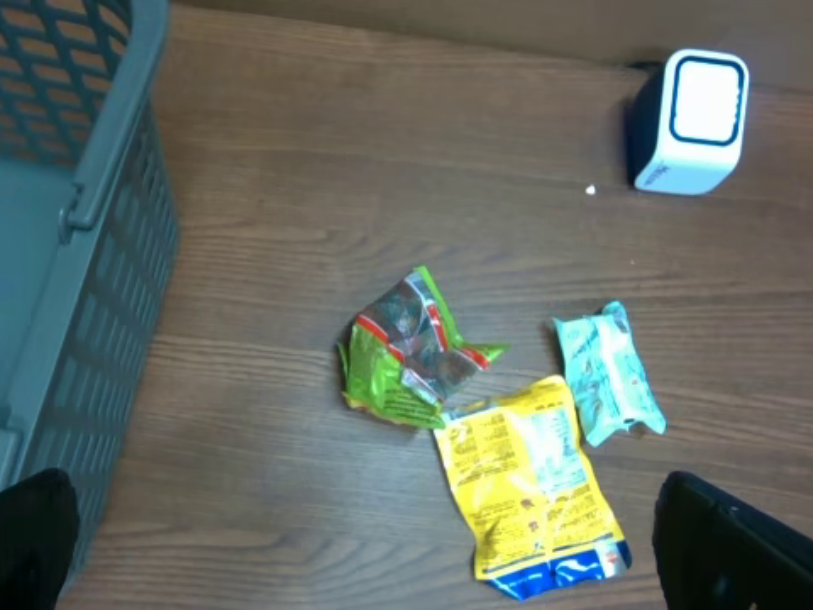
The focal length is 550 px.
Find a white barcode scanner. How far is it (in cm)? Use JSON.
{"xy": [688, 112], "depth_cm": 54.6}
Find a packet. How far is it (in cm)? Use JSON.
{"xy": [534, 509], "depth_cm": 47.7}
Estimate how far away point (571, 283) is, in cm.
56.0
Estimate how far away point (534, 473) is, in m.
0.485
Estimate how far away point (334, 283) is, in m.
0.537
